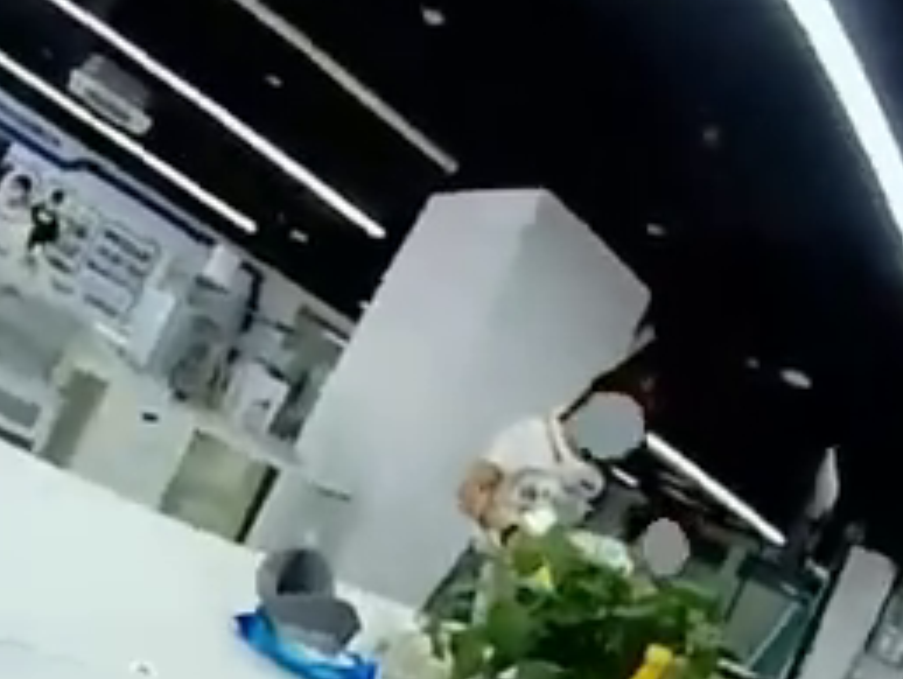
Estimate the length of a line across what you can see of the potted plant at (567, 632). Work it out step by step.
Physical span ≈ 33.2 cm
Endpoints: (464, 623), (719, 647)
Span in pixels = sqrt((719 - 464)^2 + (647 - 623)^2) = 256 px
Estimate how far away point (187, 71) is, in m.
4.301
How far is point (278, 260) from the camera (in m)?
5.948
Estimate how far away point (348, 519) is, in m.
3.468
